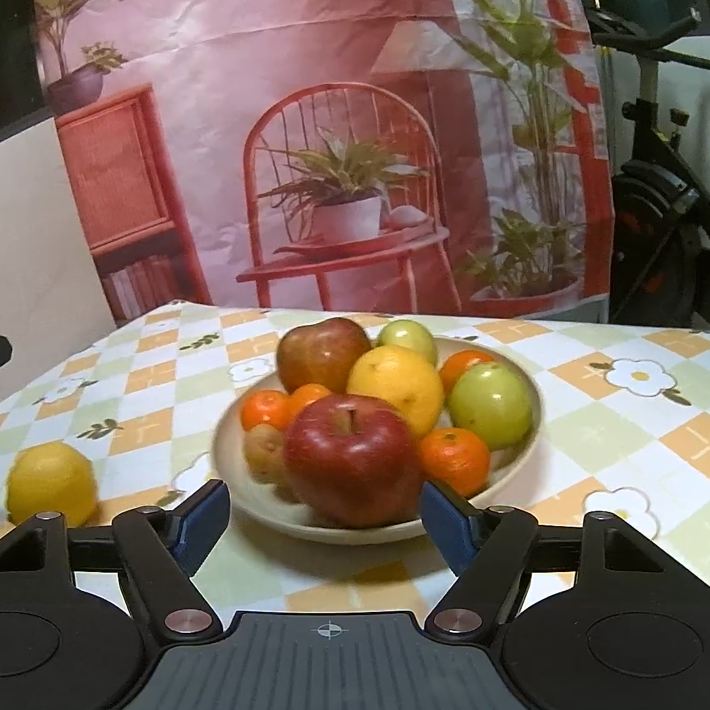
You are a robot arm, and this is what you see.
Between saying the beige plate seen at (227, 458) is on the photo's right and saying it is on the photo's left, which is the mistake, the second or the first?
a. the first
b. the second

a

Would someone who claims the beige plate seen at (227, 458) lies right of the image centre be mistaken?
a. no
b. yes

b

